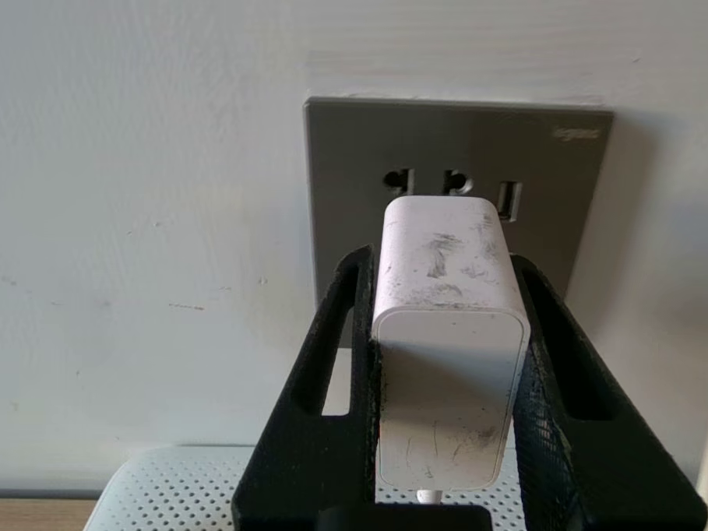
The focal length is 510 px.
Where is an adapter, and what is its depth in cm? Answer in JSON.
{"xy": [449, 335], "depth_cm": 9.4}
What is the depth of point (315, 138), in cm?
14.7
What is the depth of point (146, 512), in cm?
20.0
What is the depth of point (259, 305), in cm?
18.7
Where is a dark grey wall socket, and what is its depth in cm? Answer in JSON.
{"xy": [361, 156], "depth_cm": 15.0}
